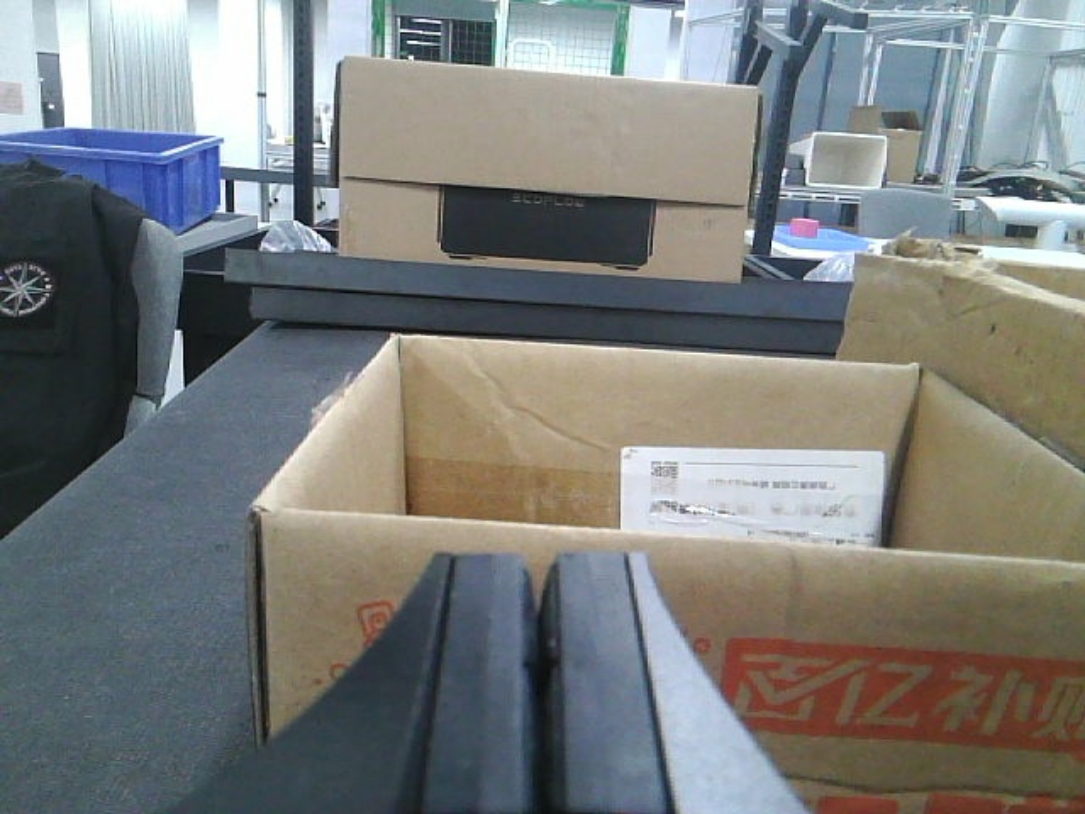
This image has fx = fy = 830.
What would a ruler say the box at pixel (477,165) is, lengthwise? (in cm) Just the number.
=> 46.8
i need the depth for the box at pixel (477,165)
(in cm) Just the number.
=> 93.4
Test: the box at pixel (477,165) width greater than 30 centimeters?
=> No
